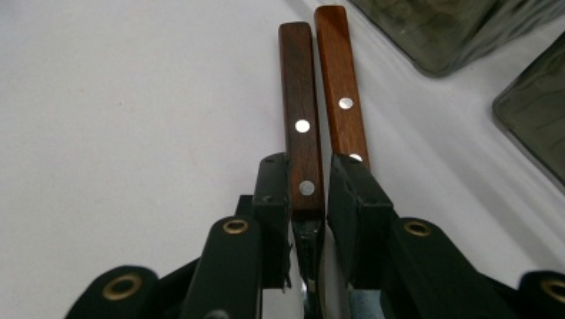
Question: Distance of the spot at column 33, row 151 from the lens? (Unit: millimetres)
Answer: Somewhere near 133 millimetres.

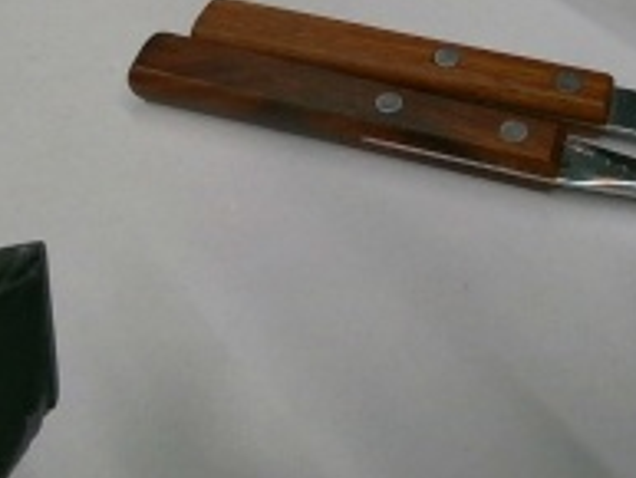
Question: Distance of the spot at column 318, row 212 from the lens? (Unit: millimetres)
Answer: Somewhere near 147 millimetres.

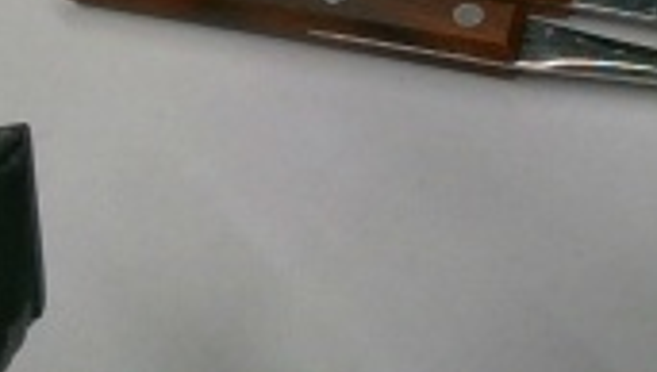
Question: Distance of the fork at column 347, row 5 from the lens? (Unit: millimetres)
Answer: Somewhere near 159 millimetres.

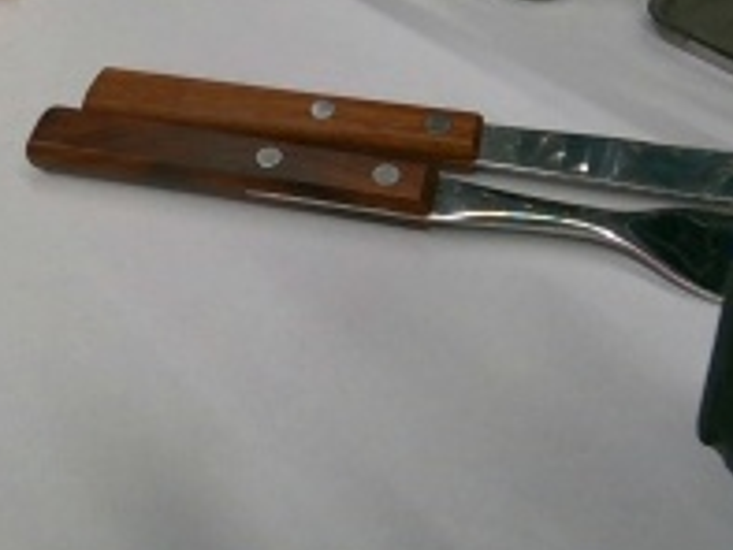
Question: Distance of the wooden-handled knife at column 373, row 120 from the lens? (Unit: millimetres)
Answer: Somewhere near 186 millimetres.

